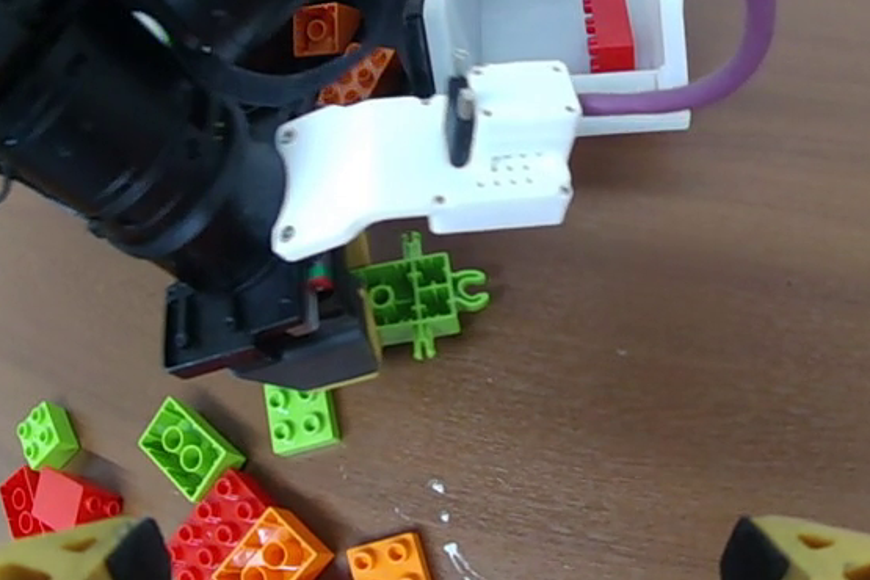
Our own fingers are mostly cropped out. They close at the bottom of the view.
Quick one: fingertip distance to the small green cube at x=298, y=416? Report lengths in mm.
About 218 millimeters straight-line.

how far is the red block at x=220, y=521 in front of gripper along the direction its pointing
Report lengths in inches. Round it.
Close to 5 inches.

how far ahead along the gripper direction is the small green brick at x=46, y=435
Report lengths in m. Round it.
Approx. 0.16 meters.

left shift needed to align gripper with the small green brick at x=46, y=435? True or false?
true

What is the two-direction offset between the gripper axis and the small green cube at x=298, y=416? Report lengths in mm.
To center the small green cube at x=298, y=416 on the tool axis, the gripper moves 78 millimeters to the left and 122 millimeters down.

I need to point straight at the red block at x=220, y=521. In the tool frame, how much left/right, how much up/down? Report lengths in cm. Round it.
The alignment correction needed for the red block at x=220, y=521 in the tool frame is 11 centimeters to the left and 15 centimeters down.

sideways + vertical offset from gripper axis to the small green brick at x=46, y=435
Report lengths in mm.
Shift 240 millimeters to the left and 154 millimeters down.

